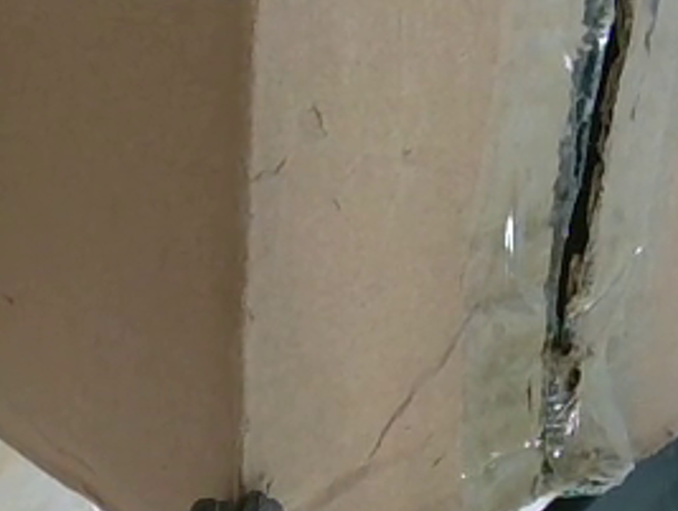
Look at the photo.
What is the depth value of the surface at 151,247 (metres)? Roughly is fine. Number only. 0.14
Estimate the true distance between the surface at 184,339 and the surface at 118,275. Give it in metres. Roughly is fine. Number only. 0.02
Check whether the distance from the camera to the surface at 646,298 is below 0.1 meters. (yes/no) no
